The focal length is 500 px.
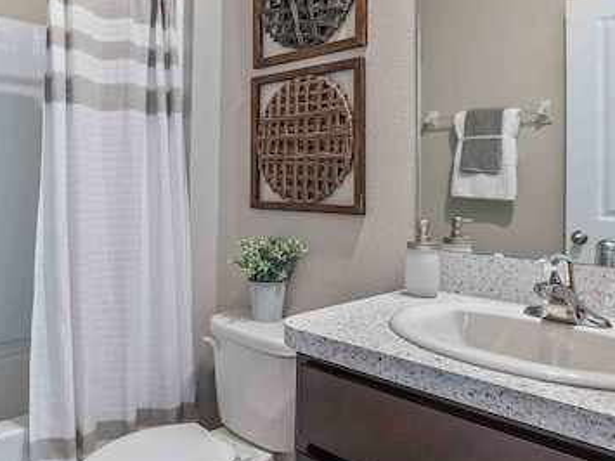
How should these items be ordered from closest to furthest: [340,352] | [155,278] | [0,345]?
[340,352] → [155,278] → [0,345]

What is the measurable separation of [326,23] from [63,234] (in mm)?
1006

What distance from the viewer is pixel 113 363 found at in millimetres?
1507

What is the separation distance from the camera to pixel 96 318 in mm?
1450

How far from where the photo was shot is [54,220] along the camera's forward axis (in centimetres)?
132

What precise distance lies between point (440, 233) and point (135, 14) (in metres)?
1.15

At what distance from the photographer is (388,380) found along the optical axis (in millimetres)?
832

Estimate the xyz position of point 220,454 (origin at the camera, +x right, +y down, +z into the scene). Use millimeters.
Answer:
(-239, 602, 1337)

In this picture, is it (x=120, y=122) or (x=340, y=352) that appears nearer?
(x=340, y=352)

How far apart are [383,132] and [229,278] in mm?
796

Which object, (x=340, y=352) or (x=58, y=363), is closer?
(x=340, y=352)

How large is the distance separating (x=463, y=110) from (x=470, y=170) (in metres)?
0.16

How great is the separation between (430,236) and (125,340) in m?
0.97

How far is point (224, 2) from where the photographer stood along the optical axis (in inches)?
72.3

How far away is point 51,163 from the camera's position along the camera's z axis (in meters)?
1.31

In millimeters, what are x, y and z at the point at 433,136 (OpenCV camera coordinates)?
(327, -253, 1375)

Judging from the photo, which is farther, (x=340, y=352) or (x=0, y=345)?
(x=0, y=345)

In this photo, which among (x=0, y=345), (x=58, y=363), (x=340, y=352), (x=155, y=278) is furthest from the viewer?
(x=0, y=345)

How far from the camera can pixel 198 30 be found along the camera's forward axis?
177 centimetres

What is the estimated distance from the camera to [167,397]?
1624 millimetres

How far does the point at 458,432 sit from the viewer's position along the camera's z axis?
76cm

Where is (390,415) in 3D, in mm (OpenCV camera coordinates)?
(125, 290, 822)

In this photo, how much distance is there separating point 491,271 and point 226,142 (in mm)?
1034
